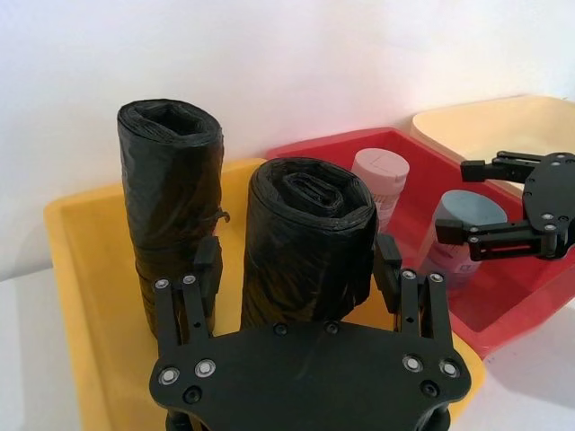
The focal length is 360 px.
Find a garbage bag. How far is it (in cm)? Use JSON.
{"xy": [171, 139], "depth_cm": 15.7}
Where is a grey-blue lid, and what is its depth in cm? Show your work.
Position in the image: (476, 210)
Endpoints: (440, 203), (506, 215)
Apparent span = √((506 - 440)² + (215 - 203)²) = 67 px
True span ≈ 5.1 cm
Depth = focal length · true span / apparent span = 360 · 5.1 / 67 = 27.4 cm
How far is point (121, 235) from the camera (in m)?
0.286
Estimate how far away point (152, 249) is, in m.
0.187
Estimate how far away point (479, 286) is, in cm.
32.8
